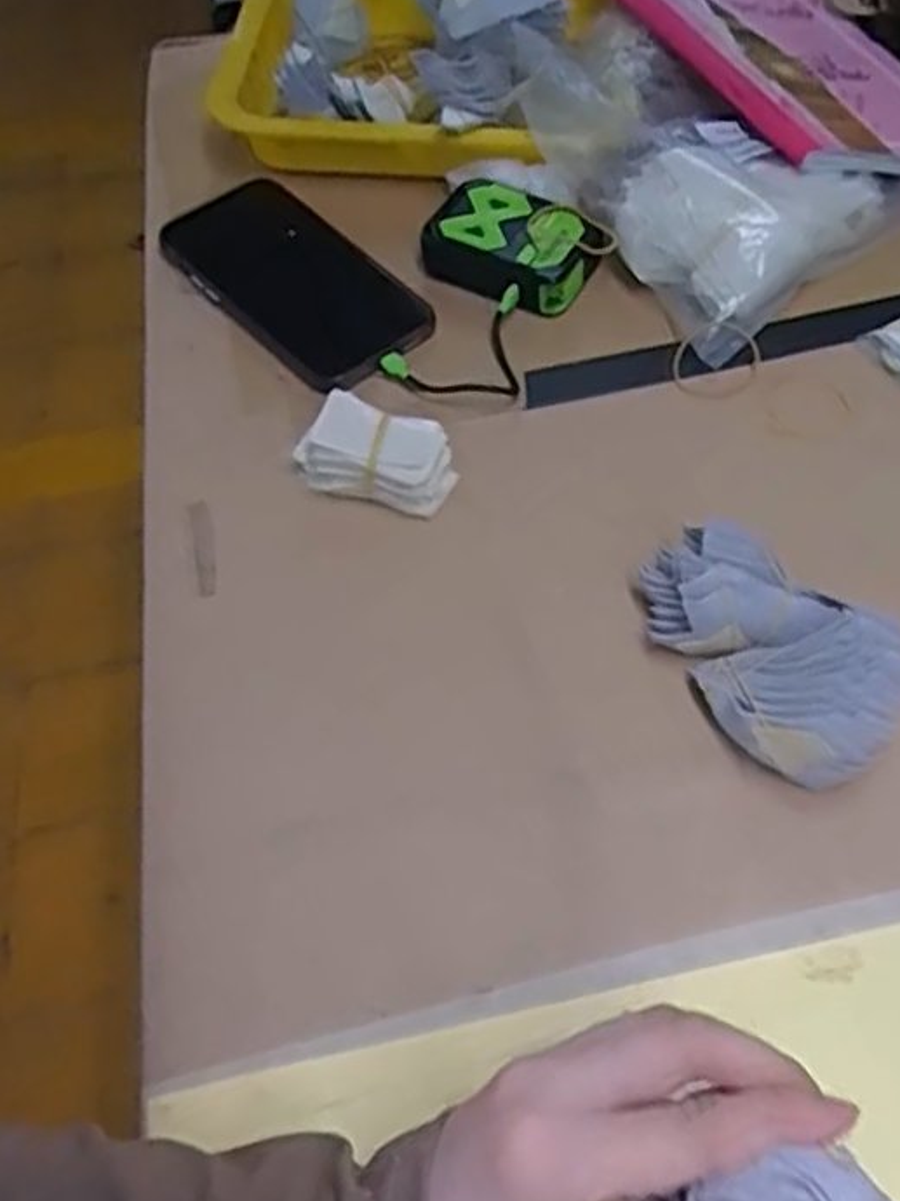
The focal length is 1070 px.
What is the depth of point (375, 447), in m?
0.50
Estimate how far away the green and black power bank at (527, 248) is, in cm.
60.3
